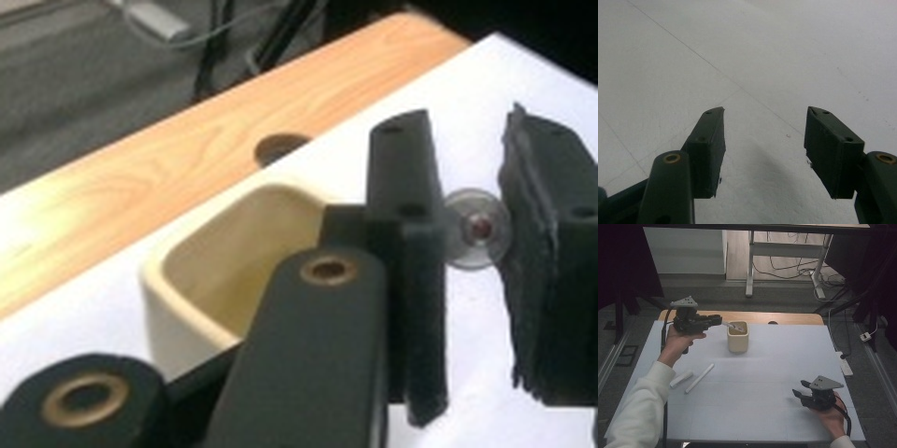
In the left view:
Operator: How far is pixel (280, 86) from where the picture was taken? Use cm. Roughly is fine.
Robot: 56 cm
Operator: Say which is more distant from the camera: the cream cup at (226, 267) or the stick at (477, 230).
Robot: the cream cup
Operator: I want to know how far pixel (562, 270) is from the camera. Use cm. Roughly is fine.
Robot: 8 cm
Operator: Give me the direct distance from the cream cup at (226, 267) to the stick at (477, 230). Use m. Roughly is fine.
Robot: 0.20 m
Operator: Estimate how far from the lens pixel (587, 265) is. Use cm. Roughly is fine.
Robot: 8 cm
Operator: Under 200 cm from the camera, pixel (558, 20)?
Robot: yes
